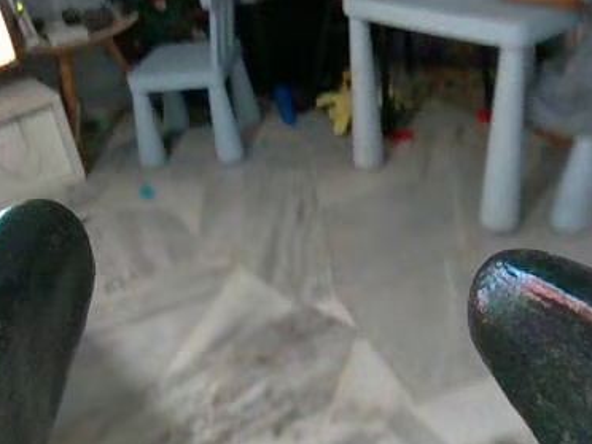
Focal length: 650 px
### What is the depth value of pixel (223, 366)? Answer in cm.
118.9

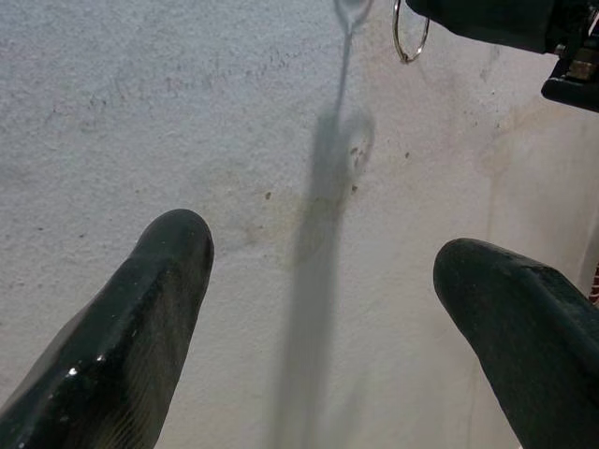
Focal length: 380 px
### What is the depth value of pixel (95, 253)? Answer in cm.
17.6

